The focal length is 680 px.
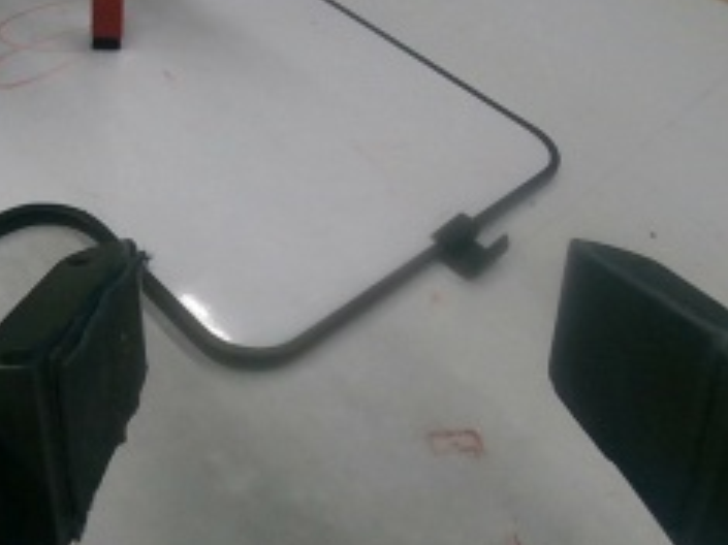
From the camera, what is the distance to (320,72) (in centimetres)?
25.9

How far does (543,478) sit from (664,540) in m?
0.03

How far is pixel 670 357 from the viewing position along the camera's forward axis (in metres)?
0.08

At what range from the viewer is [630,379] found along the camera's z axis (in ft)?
0.29

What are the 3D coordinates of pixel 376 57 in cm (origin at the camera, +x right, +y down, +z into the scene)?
(0.4, -8.8, 27.5)

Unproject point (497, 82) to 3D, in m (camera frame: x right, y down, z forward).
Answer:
(0.055, -0.080, 0.290)

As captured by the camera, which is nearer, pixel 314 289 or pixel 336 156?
pixel 314 289

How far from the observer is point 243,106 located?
23.4 cm

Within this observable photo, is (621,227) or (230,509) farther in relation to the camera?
(621,227)

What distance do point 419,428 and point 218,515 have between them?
54mm

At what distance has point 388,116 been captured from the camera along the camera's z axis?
249 millimetres

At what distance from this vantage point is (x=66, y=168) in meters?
0.20

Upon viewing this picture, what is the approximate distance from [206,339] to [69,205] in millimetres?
60

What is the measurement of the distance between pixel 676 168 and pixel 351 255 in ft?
0.49

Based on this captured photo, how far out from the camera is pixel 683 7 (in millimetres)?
381

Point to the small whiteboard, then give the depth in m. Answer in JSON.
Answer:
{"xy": [308, 128], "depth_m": 0.234}

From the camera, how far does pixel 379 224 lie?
209 mm

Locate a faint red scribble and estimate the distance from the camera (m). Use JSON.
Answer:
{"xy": [32, 54], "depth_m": 0.230}
